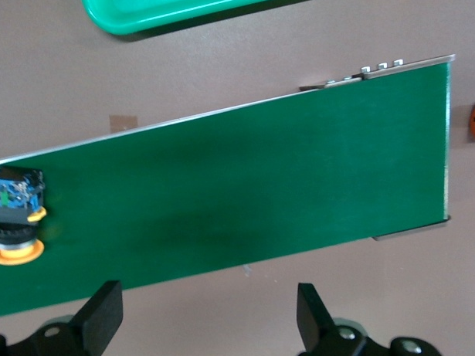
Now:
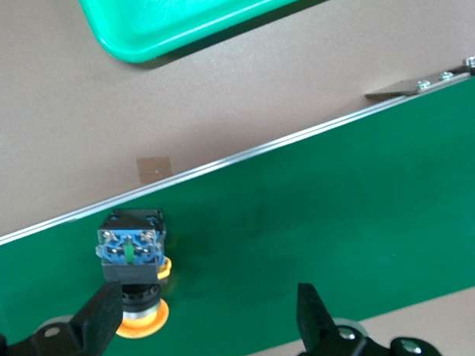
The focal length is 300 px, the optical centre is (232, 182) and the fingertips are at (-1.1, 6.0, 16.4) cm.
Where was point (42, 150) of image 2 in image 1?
[28, 97]
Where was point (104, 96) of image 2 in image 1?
[87, 59]
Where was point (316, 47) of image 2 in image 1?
[263, 43]
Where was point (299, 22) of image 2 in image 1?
[252, 22]
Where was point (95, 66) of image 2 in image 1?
[82, 32]
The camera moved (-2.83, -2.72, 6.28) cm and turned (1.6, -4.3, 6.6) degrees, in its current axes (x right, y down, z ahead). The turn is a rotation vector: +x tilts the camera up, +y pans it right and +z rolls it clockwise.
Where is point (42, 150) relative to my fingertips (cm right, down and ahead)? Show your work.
In image 1: (28, 97)
Lens distortion: small
Without the rotation = (28, 97) rotated by (-1.6, 4.3, -6.6) degrees = (53, 131)
Parallax in y = 131 - 150 = -19 px
Pixels from centre = 131 - 182 = -51 px
Depth = (focal length * move down - pixels from centre * move ahead) / parallax = (300 * (-2.72) - (-51) * 6.28) / (-19) = (-816 - (-320.28)) / (-19) = -495.72 / (-19) = 26.1 cm
Right of the camera: about -16.7 cm
Down from the camera: about -2.8 cm
From the fingertips = (right, down, depth) - fingertips = (-16.7, -2.8, 26.1) - (-1.1, 6.0, 16.4) = (-15.6, -8.8, 9.7) cm
Between the fingers? no
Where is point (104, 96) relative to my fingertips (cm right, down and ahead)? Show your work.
In image 1: (87, 59)
Lens distortion: small
Without the rotation = (87, 59) rotated by (-1.6, 4.3, -6.6) degrees = (103, 88)
Parallax in y = 88 - 96 = -8 px, too small to triangulate
Depth: about 24.5 cm
Right of the camera = (x - centre x) * depth / focal length = (104 - 232) * 24.5 / 300 = -10.5 cm
Down from the camera = (y - centre y) * depth / focal length = (96 - 182) * 24.5 / 300 = -7.0 cm
From the fingertips = (right, down, depth) - fingertips = (-10.5, -7.0, 24.5) - (-1.1, 6.0, 16.4) = (-9.4, -13.0, 8.1) cm
Between the fingers? no
